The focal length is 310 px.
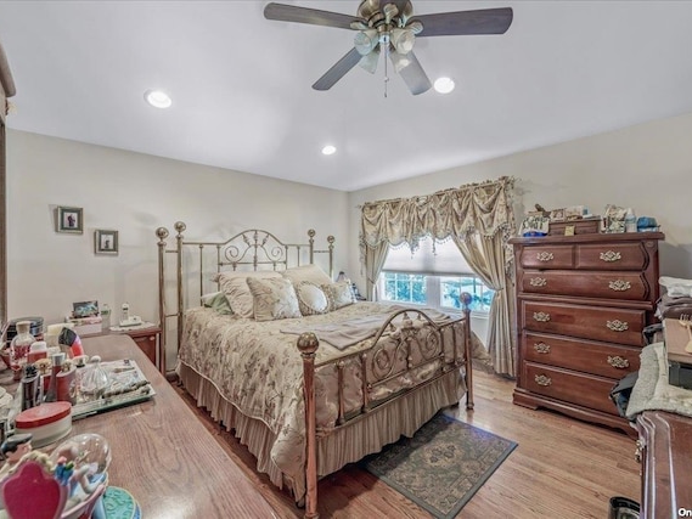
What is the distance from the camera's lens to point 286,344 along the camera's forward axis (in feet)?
6.38

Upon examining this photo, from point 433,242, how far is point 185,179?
2.95 metres

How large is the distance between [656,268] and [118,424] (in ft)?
9.97

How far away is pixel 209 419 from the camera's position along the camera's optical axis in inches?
103

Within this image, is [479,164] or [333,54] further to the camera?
[479,164]

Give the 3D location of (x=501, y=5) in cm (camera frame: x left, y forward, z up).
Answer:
(-88, 170, 143)

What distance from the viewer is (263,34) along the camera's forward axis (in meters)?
1.96

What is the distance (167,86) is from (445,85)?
2.10 m

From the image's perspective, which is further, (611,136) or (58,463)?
(611,136)

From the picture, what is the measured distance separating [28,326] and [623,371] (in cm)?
342

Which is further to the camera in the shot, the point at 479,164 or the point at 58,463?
the point at 479,164

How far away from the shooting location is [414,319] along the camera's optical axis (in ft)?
7.97

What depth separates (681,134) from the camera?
2.32 meters

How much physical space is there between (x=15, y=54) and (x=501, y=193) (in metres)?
3.89

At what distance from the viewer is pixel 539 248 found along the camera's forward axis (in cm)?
256

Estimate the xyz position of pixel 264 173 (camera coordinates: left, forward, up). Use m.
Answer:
(1.02, 3.96, 1.10)

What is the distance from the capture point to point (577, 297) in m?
2.36

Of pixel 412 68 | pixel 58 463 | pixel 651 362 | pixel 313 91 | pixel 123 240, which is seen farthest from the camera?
pixel 123 240

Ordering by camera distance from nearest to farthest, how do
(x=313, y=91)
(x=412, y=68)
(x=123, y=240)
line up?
(x=412, y=68)
(x=313, y=91)
(x=123, y=240)

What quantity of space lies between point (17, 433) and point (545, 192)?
147 inches

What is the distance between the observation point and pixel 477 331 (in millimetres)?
3593

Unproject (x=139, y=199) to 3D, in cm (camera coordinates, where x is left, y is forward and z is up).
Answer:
(206, 318, 60)

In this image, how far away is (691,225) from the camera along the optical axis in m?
2.29
